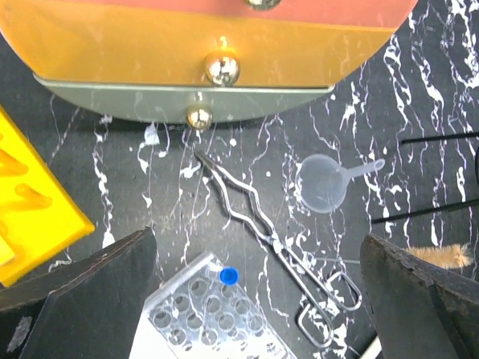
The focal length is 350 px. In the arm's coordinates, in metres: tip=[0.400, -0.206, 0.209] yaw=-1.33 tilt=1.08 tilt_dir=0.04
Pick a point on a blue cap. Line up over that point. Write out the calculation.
Blue cap: pixel (227, 273)
Spot straight below the gripper: (187, 245)
Error right in the picture ≈ 0.017 m
Error up in the picture ≈ -0.022 m
Picture right, in the arm's axes = (cos(yaw), sin(yaw)) = (cos(-1.33), sin(-1.33)) = (0.238, -0.971)
Picture up, in the arm's axes = (-sin(yaw), cos(yaw)) = (0.971, 0.238)
Move = error right × picture right + error up × picture up = 0.017 × (0.238, -0.971) + (-0.022) × (0.971, 0.238) = (-0.017, -0.022) m
Goal = tip + move = (0.400, -0.206) + (-0.017, -0.022) = (0.383, -0.228) m
Distance to move = √((-0.017)² + (-0.022)²) = 0.028 m
Lined up to begin with (within 0.02 m)? 0.028 ≥ 0.02, so no
